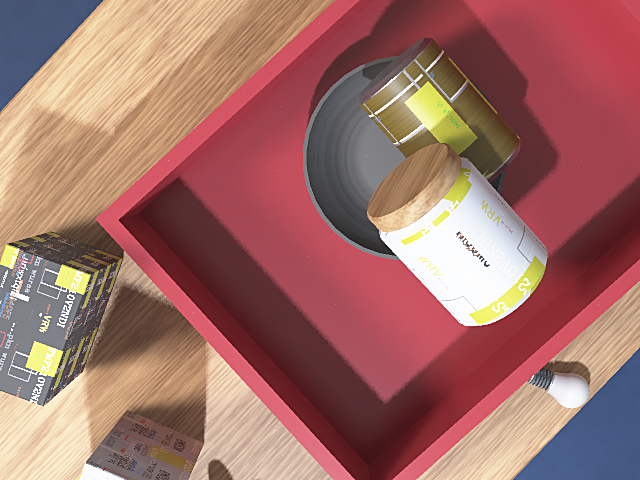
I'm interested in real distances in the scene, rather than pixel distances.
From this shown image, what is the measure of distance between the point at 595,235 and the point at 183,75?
0.356 meters

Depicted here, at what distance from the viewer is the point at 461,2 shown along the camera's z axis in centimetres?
121.3

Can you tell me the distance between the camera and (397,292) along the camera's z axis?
1227mm

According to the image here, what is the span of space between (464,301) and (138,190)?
250 millimetres

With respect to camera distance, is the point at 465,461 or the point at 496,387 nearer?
the point at 496,387

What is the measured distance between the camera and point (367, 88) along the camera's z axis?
1.143 metres

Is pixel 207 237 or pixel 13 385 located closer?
pixel 13 385

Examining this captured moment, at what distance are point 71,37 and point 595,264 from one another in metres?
0.459

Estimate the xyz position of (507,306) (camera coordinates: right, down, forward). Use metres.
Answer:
(0.133, 0.047, 1.077)

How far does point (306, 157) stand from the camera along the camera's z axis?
1.182 m

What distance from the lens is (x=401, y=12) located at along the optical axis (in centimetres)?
121.4

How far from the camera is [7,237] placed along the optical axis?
123.0 cm

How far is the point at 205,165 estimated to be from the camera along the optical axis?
122.2cm

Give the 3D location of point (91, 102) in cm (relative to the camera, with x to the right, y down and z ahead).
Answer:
(-18.4, -11.1, 122.3)

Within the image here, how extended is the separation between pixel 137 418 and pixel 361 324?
0.642 ft

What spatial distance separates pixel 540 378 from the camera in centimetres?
121.2
